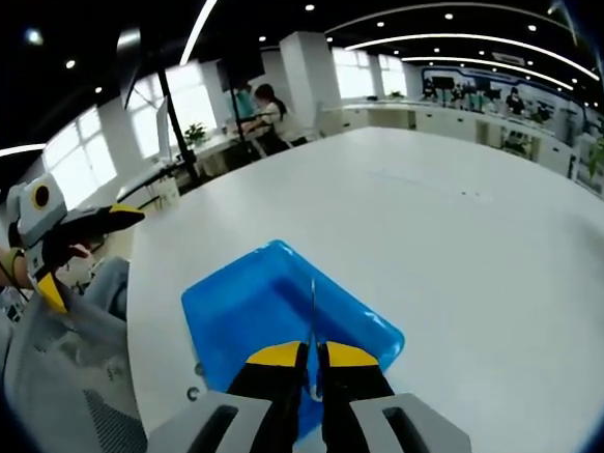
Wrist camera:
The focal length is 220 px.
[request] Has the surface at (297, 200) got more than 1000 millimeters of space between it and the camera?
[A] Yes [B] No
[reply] [B]
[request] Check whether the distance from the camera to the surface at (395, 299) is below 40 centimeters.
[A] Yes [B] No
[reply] [A]
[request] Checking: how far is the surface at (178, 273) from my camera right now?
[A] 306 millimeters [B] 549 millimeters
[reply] [A]
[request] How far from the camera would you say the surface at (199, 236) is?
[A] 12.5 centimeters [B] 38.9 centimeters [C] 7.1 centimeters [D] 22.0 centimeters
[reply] [B]
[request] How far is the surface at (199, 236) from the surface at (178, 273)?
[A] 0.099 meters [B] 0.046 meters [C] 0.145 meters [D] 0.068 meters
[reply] [A]
